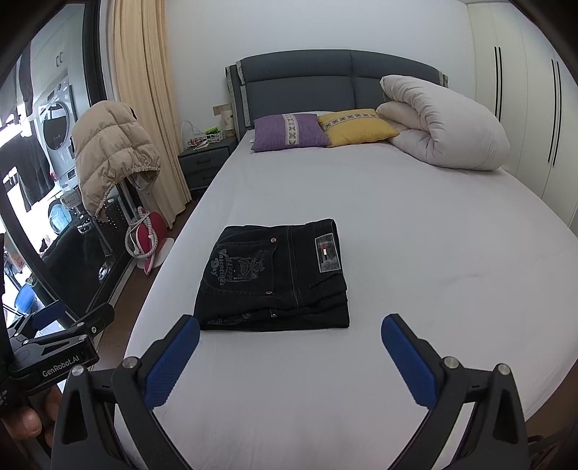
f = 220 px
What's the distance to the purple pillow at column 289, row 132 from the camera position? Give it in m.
1.084
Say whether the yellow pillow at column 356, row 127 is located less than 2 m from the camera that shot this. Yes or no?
Yes.
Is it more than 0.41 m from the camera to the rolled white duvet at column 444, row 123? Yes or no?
Yes.
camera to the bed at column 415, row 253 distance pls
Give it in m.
0.412
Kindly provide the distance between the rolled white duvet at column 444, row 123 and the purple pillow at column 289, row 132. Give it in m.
0.788
